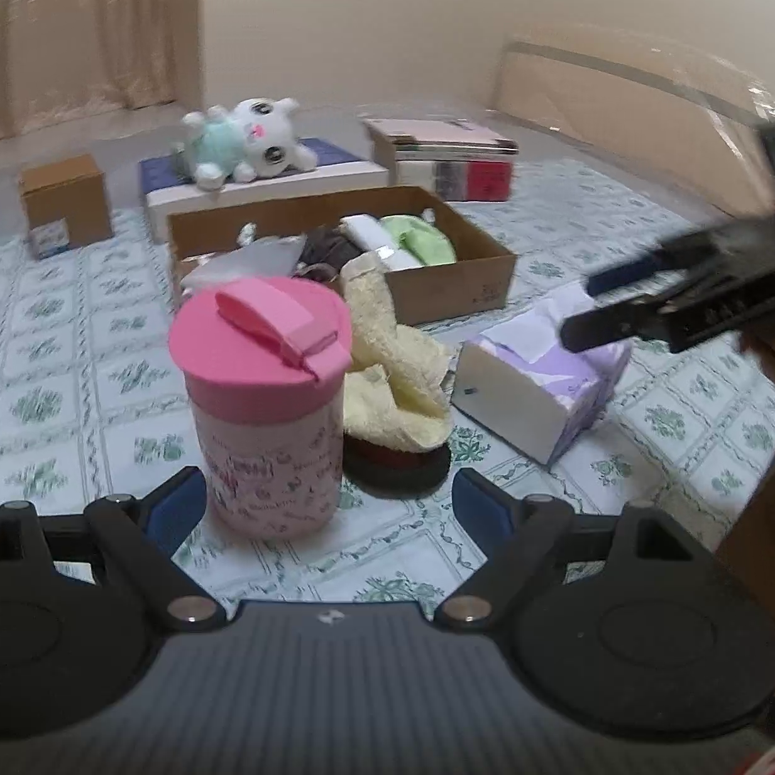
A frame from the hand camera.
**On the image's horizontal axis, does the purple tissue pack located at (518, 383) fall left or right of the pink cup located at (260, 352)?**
Right

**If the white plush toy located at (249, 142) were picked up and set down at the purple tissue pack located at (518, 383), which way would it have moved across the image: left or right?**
Right

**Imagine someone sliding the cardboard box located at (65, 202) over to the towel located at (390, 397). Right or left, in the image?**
Right

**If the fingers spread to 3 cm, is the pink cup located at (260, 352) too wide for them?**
Yes

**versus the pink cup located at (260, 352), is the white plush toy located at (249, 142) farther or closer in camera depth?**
Farther

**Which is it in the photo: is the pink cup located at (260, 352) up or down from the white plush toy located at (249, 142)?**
Down

